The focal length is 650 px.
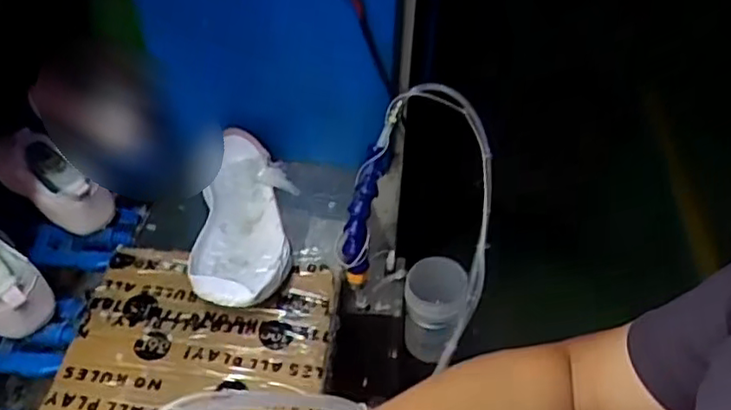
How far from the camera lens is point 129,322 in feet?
2.10

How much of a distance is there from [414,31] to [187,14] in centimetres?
24.8

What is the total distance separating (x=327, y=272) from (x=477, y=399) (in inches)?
13.52

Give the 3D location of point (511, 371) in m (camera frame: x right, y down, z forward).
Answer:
(0.085, 0.097, 0.378)

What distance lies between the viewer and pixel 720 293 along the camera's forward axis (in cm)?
30.1

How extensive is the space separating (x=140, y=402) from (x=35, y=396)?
9.11 inches

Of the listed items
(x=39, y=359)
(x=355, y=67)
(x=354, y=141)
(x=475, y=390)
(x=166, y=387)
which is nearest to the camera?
(x=475, y=390)

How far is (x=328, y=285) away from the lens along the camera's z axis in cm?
68.1

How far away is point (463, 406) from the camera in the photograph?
1.159 ft

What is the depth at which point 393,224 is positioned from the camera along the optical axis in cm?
90.0

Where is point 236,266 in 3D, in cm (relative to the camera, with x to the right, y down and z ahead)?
(-13.3, 6.4, 67.7)

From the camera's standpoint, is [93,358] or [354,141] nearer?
[93,358]

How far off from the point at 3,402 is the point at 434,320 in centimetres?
48.8

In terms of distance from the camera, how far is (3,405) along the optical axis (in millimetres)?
722

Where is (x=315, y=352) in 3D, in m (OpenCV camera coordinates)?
(-0.047, 0.140, 0.619)

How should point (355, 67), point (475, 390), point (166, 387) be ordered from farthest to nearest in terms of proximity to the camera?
point (355, 67)
point (166, 387)
point (475, 390)

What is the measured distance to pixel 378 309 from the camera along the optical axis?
0.74 meters

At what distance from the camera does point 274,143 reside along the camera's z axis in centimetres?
95.1

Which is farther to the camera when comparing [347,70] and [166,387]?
[347,70]

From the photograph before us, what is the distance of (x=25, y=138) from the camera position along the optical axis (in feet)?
2.40

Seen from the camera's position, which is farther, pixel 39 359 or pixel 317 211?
pixel 317 211

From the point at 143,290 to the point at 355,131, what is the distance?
0.39m

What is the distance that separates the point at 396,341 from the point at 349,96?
0.998 feet
